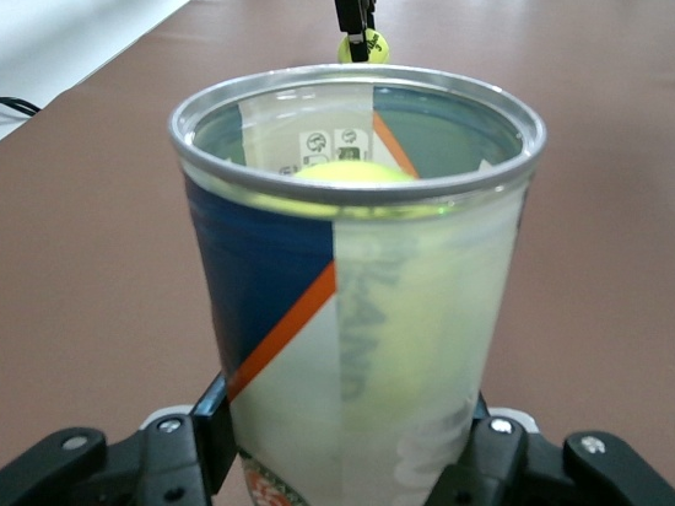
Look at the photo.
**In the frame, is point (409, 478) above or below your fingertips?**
below

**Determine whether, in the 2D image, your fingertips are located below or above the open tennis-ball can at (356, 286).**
below

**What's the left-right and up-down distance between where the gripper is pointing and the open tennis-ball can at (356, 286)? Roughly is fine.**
right: 1 centimeter, up: 6 centimeters

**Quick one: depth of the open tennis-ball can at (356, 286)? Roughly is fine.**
8 centimeters

